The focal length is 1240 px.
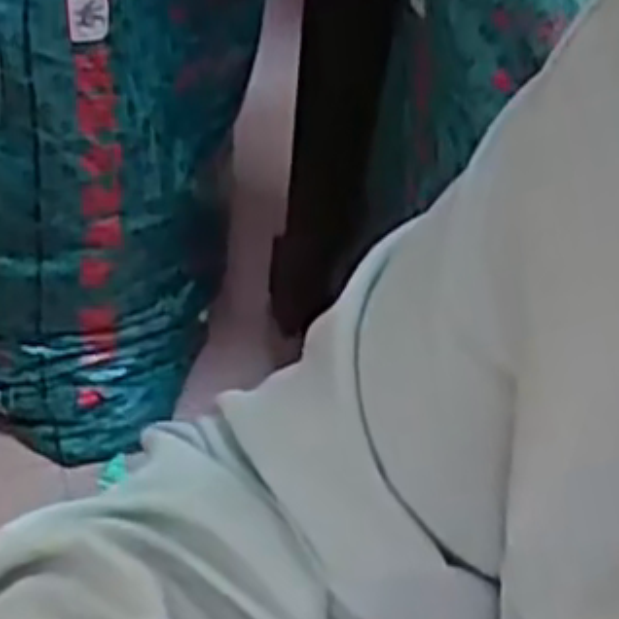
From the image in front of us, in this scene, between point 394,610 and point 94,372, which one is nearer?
point 394,610

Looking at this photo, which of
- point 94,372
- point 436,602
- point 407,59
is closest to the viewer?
point 436,602

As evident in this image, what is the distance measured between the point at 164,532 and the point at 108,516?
0.01m

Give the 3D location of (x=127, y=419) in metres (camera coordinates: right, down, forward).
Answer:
(-0.160, 0.096, 1.081)

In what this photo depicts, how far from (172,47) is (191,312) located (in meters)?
0.28

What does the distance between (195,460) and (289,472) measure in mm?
26

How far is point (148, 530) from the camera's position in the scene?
30.9 cm

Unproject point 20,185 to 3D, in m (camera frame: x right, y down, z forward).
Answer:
(-0.209, -0.090, 0.884)

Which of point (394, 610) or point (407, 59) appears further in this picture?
point (407, 59)

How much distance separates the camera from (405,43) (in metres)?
0.83

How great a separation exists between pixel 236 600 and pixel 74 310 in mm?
690

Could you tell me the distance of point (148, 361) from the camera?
3.572 ft

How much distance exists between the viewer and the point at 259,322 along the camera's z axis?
1.36 metres

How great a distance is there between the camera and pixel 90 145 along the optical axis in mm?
873

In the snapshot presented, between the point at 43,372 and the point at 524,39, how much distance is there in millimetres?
493

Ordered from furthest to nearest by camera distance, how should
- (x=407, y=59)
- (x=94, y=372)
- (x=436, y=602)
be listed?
1. (x=94, y=372)
2. (x=407, y=59)
3. (x=436, y=602)

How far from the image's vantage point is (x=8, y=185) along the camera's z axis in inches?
34.75

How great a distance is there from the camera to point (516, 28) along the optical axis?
0.74m

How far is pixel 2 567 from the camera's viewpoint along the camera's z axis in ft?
1.01

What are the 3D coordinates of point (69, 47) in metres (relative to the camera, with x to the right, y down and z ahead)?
(-0.159, -0.174, 0.812)

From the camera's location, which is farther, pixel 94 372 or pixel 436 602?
pixel 94 372

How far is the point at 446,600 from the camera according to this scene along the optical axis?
11.87 inches

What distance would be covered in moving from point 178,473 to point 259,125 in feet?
2.98
